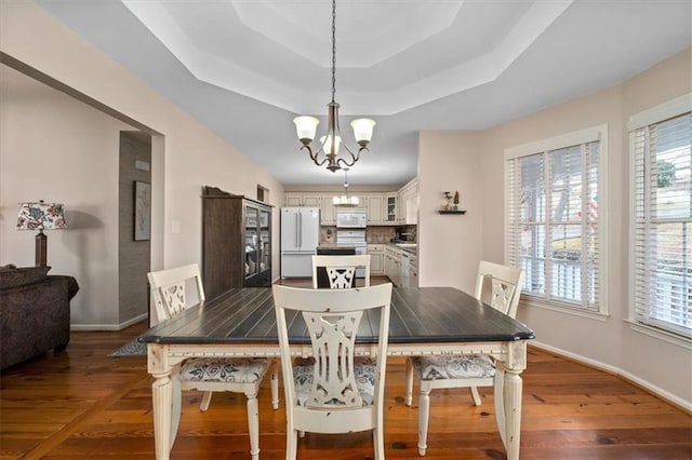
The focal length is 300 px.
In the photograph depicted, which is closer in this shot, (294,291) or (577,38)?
(294,291)

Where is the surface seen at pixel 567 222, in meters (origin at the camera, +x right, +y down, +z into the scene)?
(2.06, -0.07, 2.82)

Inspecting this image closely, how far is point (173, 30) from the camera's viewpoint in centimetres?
200

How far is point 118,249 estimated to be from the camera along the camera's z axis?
3518 millimetres

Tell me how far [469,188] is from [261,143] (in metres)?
2.73

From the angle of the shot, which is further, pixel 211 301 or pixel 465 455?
pixel 211 301

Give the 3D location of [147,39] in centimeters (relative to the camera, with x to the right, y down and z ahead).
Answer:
(-122, -117, 186)

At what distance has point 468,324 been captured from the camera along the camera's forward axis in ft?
4.88

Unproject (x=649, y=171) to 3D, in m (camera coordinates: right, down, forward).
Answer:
(2.25, -0.44, 2.25)

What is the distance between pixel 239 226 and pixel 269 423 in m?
2.07

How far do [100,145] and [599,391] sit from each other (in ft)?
17.4

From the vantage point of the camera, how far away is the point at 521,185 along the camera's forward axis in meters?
3.20

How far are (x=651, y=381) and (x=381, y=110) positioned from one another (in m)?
3.08

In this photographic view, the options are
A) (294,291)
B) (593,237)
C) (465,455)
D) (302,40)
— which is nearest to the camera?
(294,291)

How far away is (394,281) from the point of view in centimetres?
626

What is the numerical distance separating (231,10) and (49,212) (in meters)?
2.76

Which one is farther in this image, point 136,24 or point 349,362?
point 136,24

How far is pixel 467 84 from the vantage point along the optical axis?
253 cm

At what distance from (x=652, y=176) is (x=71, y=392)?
4511mm

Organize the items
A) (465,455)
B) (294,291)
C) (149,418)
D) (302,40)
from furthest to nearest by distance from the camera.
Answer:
(302,40) → (149,418) → (465,455) → (294,291)

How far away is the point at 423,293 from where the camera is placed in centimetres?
218

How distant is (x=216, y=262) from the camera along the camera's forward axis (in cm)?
338

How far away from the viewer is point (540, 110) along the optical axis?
118 inches
